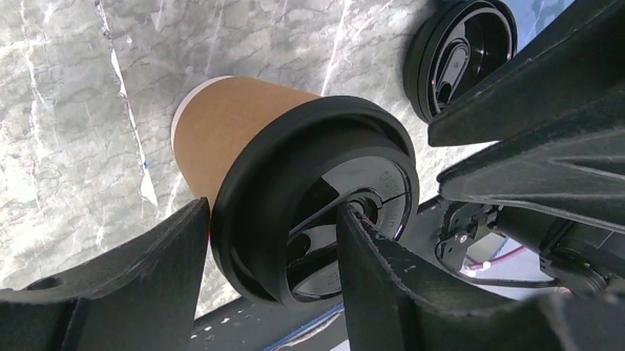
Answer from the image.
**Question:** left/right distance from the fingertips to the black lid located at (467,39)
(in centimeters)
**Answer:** Right: 12.9 cm

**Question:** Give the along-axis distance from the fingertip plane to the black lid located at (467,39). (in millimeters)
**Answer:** 167 mm

